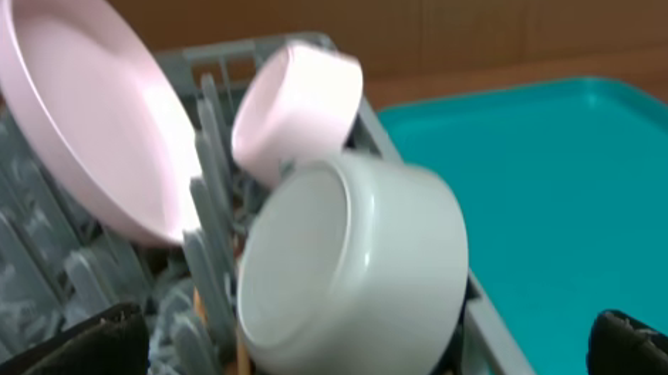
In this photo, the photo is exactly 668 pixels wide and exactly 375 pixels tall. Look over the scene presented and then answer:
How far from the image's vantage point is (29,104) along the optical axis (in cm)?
20.6

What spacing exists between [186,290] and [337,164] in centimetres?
14.5

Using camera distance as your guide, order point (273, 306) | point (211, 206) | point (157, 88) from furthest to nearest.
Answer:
point (157, 88) > point (211, 206) > point (273, 306)

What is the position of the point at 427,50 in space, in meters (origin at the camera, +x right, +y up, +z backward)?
(0.122, 0.179, -0.587)

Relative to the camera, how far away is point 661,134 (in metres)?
0.417

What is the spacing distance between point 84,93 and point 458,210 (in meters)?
0.246

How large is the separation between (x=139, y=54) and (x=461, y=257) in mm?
299

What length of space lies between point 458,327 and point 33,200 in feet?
1.137

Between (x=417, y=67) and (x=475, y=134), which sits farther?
(x=417, y=67)

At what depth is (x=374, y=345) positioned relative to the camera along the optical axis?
0.165 meters

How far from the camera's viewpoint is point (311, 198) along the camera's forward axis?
0.658 ft

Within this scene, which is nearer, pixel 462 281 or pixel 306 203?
pixel 462 281

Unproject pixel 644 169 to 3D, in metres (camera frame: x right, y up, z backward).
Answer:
(0.267, 0.015, -0.375)

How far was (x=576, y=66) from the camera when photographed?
580 millimetres

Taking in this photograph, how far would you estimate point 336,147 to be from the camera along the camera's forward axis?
29.8 cm

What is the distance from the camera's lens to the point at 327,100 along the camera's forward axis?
0.296m

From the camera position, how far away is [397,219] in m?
0.175

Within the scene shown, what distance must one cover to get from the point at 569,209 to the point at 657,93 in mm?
270

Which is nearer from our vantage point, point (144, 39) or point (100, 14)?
point (100, 14)

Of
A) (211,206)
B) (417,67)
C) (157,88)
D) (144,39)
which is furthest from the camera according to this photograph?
(417,67)

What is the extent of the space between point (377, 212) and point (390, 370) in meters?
0.058

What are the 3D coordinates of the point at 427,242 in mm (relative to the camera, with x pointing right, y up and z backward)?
(35, -21, -174)

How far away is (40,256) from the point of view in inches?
11.79
